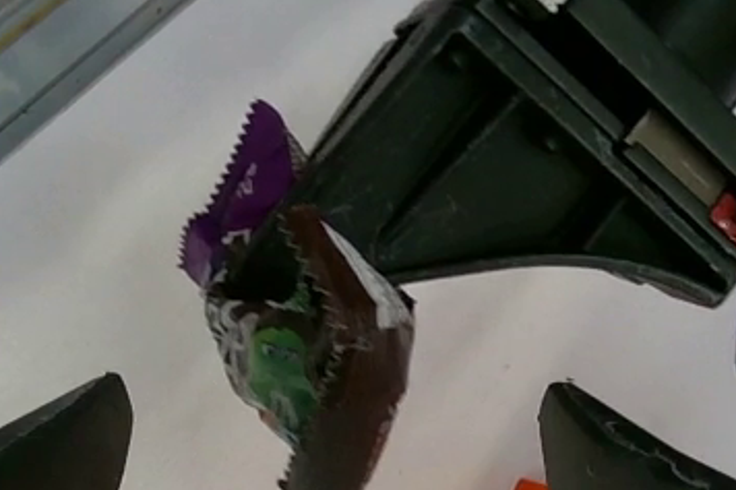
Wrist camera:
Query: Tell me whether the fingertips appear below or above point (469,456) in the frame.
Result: Above
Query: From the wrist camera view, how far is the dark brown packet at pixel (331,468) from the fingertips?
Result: Around 0.5 inches
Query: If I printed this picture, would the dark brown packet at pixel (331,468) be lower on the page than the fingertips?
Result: Yes
